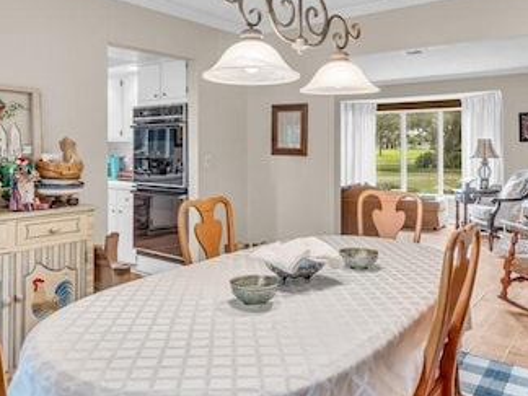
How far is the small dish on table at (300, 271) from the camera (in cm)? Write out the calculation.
Edges: (271, 271), (324, 264)
True size ≈ 21.3 cm
Apparent size = sqrt((324 - 271)^2 + (271 - 264)^2) = 53 px
Focal length ≈ 490 px
Distance = focal length * true size / apparent size = 490 * 21.3 / 53 = 196.9 cm
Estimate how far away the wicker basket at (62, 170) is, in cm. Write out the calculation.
Edges: (35, 168), (83, 170)
True size ≈ 28.8 cm
Apparent size = sqrt((83 - 35)^2 + (170 - 168)^2) = 48 px
Distance = focal length * true size / apparent size = 490 * 28.8 / 48 = 294.0 cm
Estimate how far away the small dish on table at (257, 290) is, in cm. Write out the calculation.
Edges: (229, 285), (278, 285)
True size ≈ 16.5 cm
Apparent size = 278 - 229 = 49 px
Distance = focal length * true size / apparent size = 490 * 16.5 / 49 = 165.0 cm
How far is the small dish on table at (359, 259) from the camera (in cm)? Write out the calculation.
Edges: (339, 253), (378, 255)
True size ≈ 17.3 cm
Apparent size = sqrt((378 - 339)^2 + (255 - 253)^2) = 39 px
Distance = focal length * true size / apparent size = 490 * 17.3 / 39 = 217.4 cm
